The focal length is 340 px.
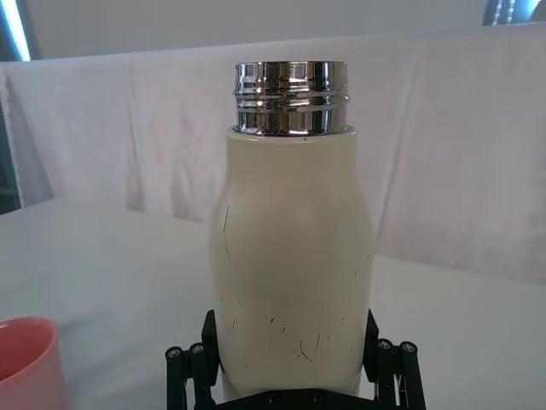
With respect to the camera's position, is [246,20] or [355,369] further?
[246,20]

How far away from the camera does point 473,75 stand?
429 mm

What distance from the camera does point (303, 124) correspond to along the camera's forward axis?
11.0 cm

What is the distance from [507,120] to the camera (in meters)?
0.43

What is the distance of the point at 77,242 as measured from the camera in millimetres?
566

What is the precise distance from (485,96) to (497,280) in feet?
0.79

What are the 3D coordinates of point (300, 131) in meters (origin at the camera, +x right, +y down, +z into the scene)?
(0.008, -0.026, 0.110)

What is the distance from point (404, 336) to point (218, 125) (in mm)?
460

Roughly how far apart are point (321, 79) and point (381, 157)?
42.1 cm

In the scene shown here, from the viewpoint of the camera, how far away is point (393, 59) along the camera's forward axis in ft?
1.50

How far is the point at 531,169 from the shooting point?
17.18 inches

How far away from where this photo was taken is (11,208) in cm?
113.6

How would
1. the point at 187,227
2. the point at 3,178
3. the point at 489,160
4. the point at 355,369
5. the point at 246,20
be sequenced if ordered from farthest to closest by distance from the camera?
the point at 3,178, the point at 246,20, the point at 187,227, the point at 489,160, the point at 355,369

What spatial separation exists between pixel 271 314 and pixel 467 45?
0.46m

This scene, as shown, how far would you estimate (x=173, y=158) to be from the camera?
68.5 cm

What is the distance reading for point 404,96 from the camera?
466mm

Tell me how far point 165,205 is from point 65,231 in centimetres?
19.6

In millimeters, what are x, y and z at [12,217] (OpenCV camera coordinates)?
(-543, 14, 686)

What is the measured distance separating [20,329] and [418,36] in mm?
530

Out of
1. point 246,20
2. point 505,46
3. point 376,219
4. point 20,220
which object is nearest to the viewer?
point 505,46

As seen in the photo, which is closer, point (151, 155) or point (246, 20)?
point (151, 155)

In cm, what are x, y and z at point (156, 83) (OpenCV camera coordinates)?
(-23.0, -24.5, 64.5)

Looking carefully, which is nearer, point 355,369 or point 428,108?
point 355,369
